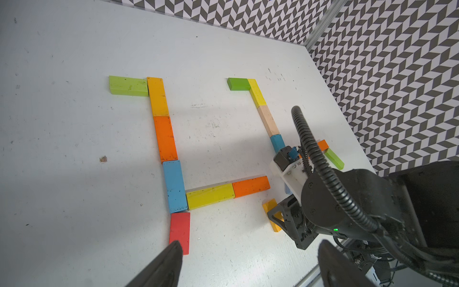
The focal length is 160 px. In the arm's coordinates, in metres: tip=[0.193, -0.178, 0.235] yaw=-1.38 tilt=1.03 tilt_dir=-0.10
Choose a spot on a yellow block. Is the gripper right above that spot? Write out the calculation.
Yellow block: at (206, 196)
Spot straight below the gripper: (186, 244)
Error right in the image ≈ 0.023 m
Error up in the image ≈ 0.074 m
Image right, in the arm's axes = (cos(yaw), sin(yaw)) = (cos(-1.38), sin(-1.38)) = (0.190, -0.982)
Image up, in the arm's axes = (-sin(yaw), cos(yaw)) = (0.982, 0.190)
Move = error right × image right + error up × image up = 0.023 × (0.190, -0.982) + 0.074 × (0.982, 0.190) = (0.077, -0.009) m
Target = tip + move = (0.193, -0.178) + (0.077, -0.009) = (0.270, -0.187) m
Distance to move = √(0.077² + (-0.009)²) = 0.078 m
Lined up (within 0.02 m)? 0.078 ≥ 0.02, so no
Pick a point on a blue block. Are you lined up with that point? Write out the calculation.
Blue block: at (172, 168)
Spot straight below the gripper: (186, 244)
Error right in the image ≈ -0.043 m
Error up in the image ≈ 0.114 m
Image right, in the arm's axes = (cos(yaw), sin(yaw)) = (cos(-1.38), sin(-1.38)) = (0.190, -0.982)
Image up, in the arm's axes = (-sin(yaw), cos(yaw)) = (0.982, 0.190)
Move = error right × image right + error up × image up = -0.043 × (0.190, -0.982) + 0.114 × (0.982, 0.190) = (0.104, 0.064) m
Target = tip + move = (0.193, -0.178) + (0.104, 0.064) = (0.297, -0.114) m
Distance to move = √(0.104² + 0.064²) = 0.122 m
Lined up (within 0.02 m)? 0.122 ≥ 0.02, so no
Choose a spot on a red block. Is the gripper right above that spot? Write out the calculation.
Red block: at (179, 233)
Spot straight below the gripper: (186, 244)
Error right in the image ≈ -0.014 m
Error up in the image ≈ 0.015 m
Image right, in the arm's axes = (cos(yaw), sin(yaw)) = (cos(-1.38), sin(-1.38)) = (0.190, -0.982)
Image up, in the arm's axes = (-sin(yaw), cos(yaw)) = (0.982, 0.190)
Move = error right × image right + error up × image up = -0.014 × (0.190, -0.982) + 0.015 × (0.982, 0.190) = (0.012, 0.017) m
Target = tip + move = (0.193, -0.178) + (0.012, 0.017) = (0.205, -0.161) m
Distance to move = √(0.012² + 0.017²) = 0.021 m
Lined up (within 0.02 m)? 0.021 ≥ 0.02, so no
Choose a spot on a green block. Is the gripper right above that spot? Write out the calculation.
Green block: at (123, 86)
Spot straight below the gripper: (186, 244)
Error right in the image ≈ -0.159 m
Error up in the image ≈ 0.252 m
Image right, in the arm's axes = (cos(yaw), sin(yaw)) = (cos(-1.38), sin(-1.38)) = (0.190, -0.982)
Image up, in the arm's axes = (-sin(yaw), cos(yaw)) = (0.982, 0.190)
Move = error right × image right + error up × image up = -0.159 × (0.190, -0.982) + 0.252 × (0.982, 0.190) = (0.217, 0.204) m
Target = tip + move = (0.193, -0.178) + (0.217, 0.204) = (0.410, 0.026) m
Distance to move = √(0.217² + 0.204²) = 0.298 m
Lined up (within 0.02 m)? 0.298 ≥ 0.02, so no
